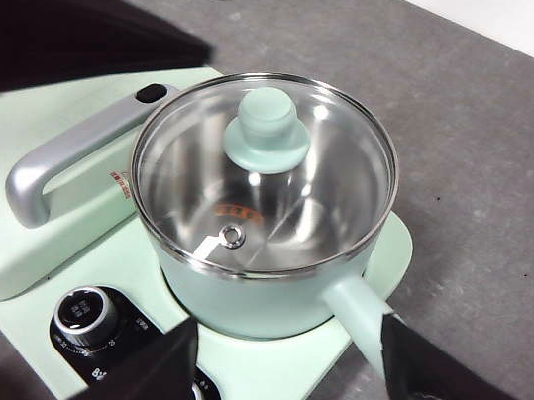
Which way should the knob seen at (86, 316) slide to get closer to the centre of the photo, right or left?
Right.

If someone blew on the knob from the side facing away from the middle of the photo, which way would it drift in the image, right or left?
Right.

